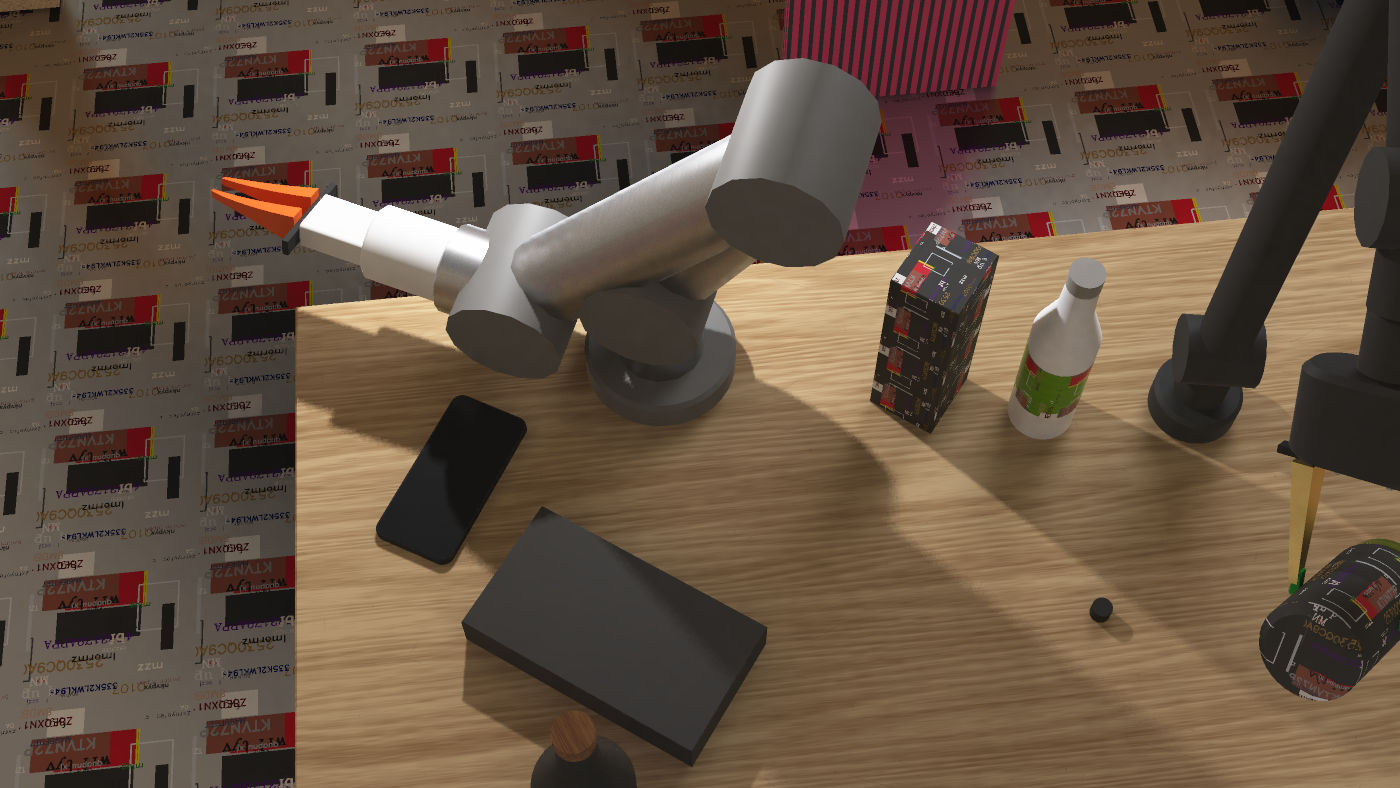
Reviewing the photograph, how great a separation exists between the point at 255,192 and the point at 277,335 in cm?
118.0

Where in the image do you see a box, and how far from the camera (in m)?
(616, 634), 1.472 m

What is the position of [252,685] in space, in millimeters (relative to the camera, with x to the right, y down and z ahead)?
(-632, 411, 2475)

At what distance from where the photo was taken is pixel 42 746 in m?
2.431

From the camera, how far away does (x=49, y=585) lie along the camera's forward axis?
2550 mm

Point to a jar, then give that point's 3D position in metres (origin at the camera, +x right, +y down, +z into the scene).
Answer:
(1336,623), at (0.395, 0.142, 1.088)

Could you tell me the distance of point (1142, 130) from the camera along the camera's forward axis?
295.9 cm

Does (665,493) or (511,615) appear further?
(665,493)

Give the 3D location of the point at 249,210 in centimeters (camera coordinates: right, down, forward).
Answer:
(-40.9, -16.7, 159.1)

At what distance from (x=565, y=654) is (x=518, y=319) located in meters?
0.286

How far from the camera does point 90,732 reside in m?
2.441

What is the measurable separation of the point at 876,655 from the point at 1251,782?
0.324 metres

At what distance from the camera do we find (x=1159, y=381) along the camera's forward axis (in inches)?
62.95

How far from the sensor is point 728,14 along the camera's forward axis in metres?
3.087

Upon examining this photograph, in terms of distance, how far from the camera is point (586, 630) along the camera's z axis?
4.837 ft

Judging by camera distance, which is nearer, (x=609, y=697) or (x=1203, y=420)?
(x=609, y=697)

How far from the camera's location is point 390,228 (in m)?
1.553

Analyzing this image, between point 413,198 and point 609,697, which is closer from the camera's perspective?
point 609,697

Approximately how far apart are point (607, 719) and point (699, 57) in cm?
178.3
